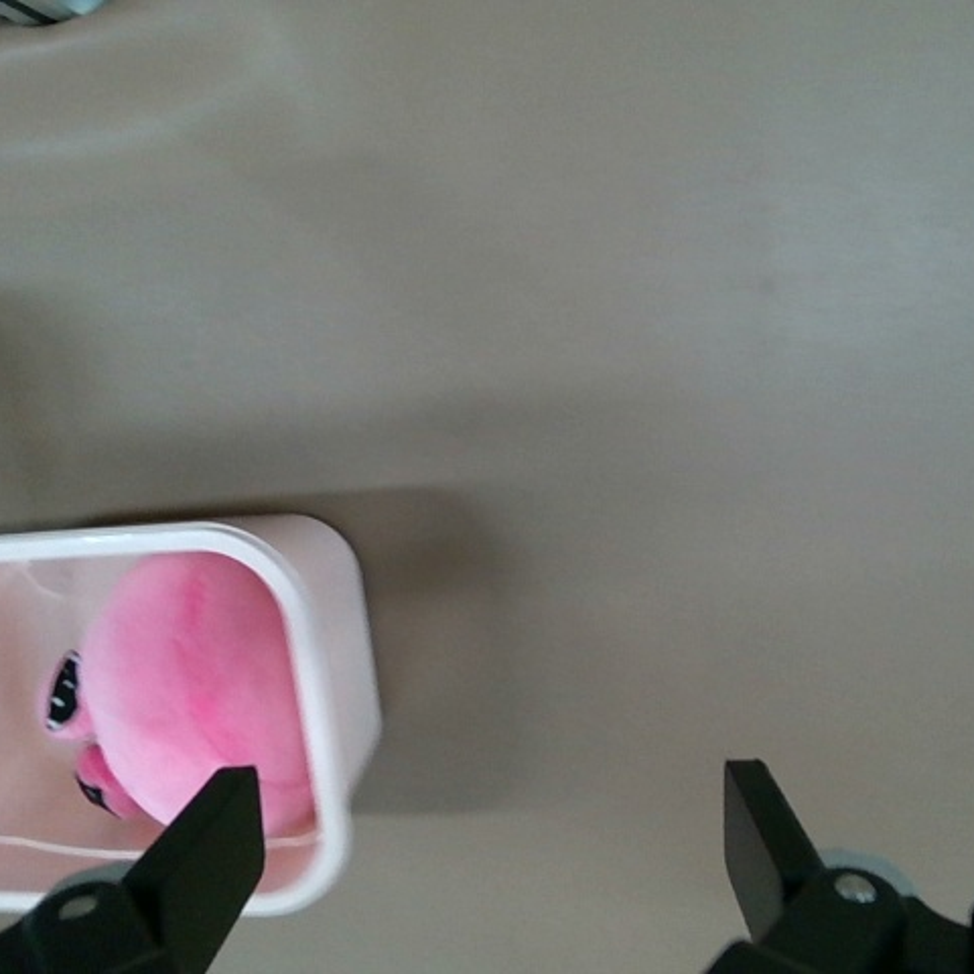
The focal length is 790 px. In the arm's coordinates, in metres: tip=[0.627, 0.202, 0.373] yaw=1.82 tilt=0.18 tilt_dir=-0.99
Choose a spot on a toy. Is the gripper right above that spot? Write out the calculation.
Toy: pixel (173, 690)
Where the gripper would land: (621, 482)
Offset right in the image ≈ -0.240 m
Offset up in the image ≈ -0.099 m
Image right, in the arm's axes = (cos(yaw), sin(yaw)) = (cos(1.82), sin(1.82)) = (-0.247, 0.969)
Image up, in the arm's axes = (-sin(yaw), cos(yaw)) = (-0.969, -0.247)
Move = offset right × image right + offset up × image up = -0.240 × (-0.247, 0.969) + (-0.099) × (-0.969, -0.247) = (0.155, -0.208) m
Goal = tip + move = (0.627, 0.202) + (0.155, -0.208) = (0.782, -0.006) m
Length of the move = √(0.155² + (-0.208)²) = 0.259 m
Lined up (within 0.02 m)? 0.259 ≥ 0.02, so no
